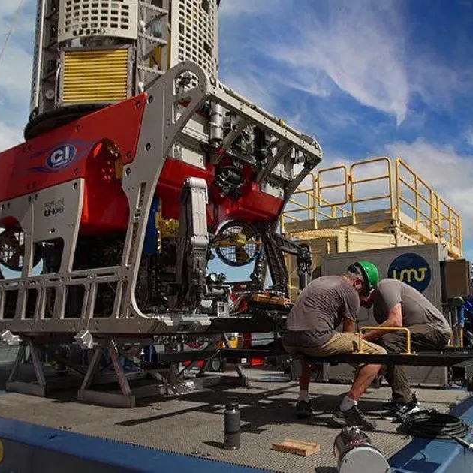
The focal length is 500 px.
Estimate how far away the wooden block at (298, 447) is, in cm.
329.3
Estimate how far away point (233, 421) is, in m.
3.369
